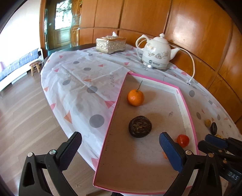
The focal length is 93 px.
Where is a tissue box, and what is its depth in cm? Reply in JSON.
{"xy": [111, 44], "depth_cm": 45.4}
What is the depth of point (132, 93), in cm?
20.8
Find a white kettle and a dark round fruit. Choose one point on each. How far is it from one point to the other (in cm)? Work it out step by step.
White kettle: at (157, 54), depth ≈ 36.8 cm
Dark round fruit: at (140, 126), depth ≈ 15.9 cm
Gap across the image ≈ 31.2 cm
Depth gap = 36.8 - 15.9 = 20.9 cm
Distance = √(gap across the image² + depth gap²) = √(31.2² + 20.9²) = 37.6 cm
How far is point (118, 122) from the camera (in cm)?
18.8
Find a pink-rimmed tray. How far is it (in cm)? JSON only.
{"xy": [185, 109], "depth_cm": 21.0}
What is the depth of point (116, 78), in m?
0.307
